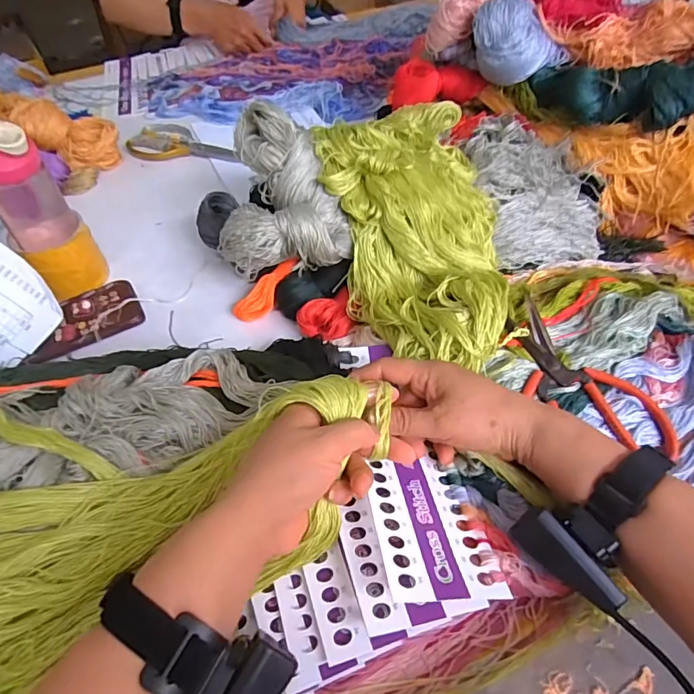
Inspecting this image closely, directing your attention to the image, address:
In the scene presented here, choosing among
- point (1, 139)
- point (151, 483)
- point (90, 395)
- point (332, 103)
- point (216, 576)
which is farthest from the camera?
point (332, 103)

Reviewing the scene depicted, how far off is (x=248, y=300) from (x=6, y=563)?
1.062 feet

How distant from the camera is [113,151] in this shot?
762 mm

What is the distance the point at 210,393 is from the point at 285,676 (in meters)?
0.220

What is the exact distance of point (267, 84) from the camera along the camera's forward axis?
2.995 feet

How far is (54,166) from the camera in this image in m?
0.698

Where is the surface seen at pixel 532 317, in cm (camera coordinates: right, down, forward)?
(18.3, -2.9, 47.2)

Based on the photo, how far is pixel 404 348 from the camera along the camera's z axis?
44.4 cm

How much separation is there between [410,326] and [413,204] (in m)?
0.131

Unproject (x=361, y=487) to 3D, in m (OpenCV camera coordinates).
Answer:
(0.010, 0.096, 0.326)

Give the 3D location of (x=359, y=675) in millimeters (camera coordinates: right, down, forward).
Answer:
(8, 224, 326)

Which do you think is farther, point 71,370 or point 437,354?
point 71,370

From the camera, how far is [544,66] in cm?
62.1

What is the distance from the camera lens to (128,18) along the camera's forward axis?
39.00 inches

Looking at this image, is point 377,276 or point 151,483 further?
point 377,276

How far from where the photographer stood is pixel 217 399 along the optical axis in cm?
41.4

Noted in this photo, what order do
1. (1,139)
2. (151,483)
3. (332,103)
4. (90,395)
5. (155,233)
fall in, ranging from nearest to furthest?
(151,483) → (90,395) → (1,139) → (155,233) → (332,103)

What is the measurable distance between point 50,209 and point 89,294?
102mm

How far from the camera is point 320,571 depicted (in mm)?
337

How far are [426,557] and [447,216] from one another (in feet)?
1.063

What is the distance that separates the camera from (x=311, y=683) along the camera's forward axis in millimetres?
297

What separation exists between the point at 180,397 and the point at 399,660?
259mm

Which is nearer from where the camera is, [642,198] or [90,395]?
[90,395]
